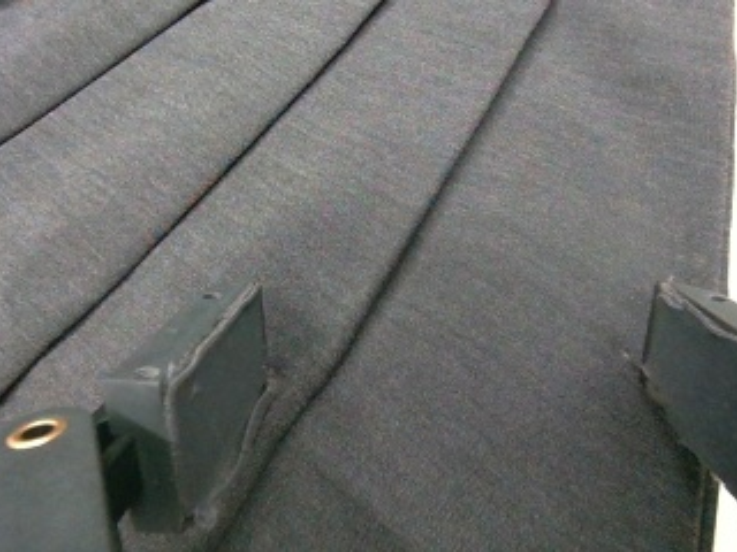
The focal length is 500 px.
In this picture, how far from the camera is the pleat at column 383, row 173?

12.3 centimetres or so.

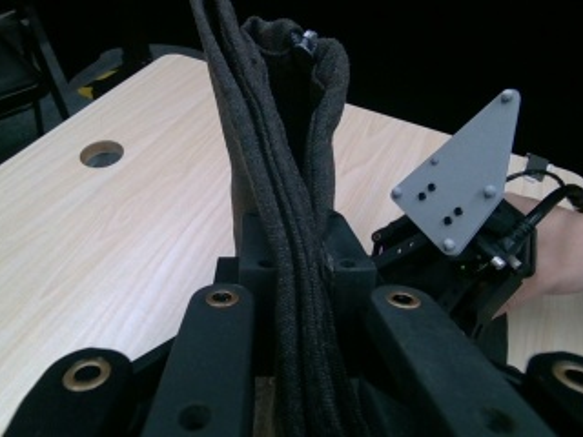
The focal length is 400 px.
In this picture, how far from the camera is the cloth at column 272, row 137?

9.1 centimetres or so.

